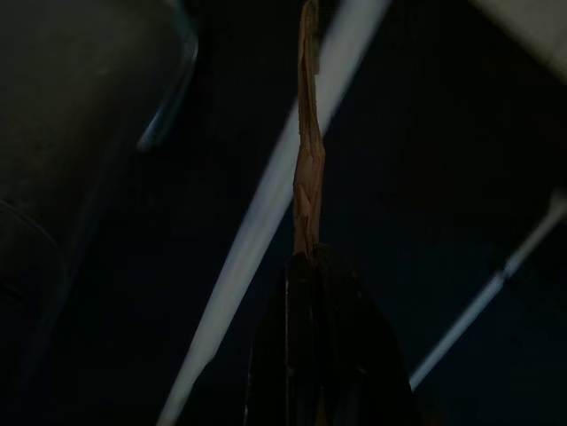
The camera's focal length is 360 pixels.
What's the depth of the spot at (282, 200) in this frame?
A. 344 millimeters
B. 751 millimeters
B
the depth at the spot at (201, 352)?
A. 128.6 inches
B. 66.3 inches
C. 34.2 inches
C
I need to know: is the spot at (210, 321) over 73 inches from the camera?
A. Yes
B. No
B
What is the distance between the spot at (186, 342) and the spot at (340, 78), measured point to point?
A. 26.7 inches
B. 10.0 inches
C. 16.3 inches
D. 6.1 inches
A
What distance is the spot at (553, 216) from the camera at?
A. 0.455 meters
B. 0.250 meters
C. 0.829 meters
C
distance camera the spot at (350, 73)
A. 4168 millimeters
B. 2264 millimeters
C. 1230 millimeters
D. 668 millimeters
D
